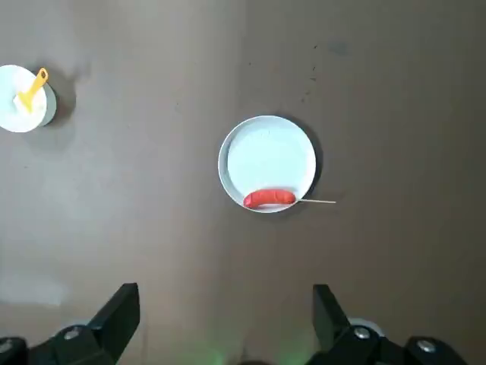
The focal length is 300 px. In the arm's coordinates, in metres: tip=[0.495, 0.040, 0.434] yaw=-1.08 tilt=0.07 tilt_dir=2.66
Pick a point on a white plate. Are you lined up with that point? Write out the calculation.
White plate: at (266, 155)
Spot straight below the gripper: (253, 177)
Offset right in the image ≈ 0.027 m
Offset up in the image ≈ 0.044 m
Image right, in the arm's axes = (cos(yaw), sin(yaw)) = (cos(-1.08), sin(-1.08)) = (0.471, -0.882)
Image up, in the arm's axes = (-sin(yaw), cos(yaw)) = (0.882, 0.471)
Move = offset right * image right + offset up * image up = 0.027 * (0.471, -0.882) + 0.044 * (0.882, 0.471) = (0.052, -0.003) m
Goal = tip + move = (0.495, 0.040) + (0.052, -0.003) = (0.547, 0.037) m
Length of the move = sqrt(0.052^2 + (-0.003)^2) = 0.052 m
Lined up (within 0.02 m)? 0.052 >= 0.02, so no
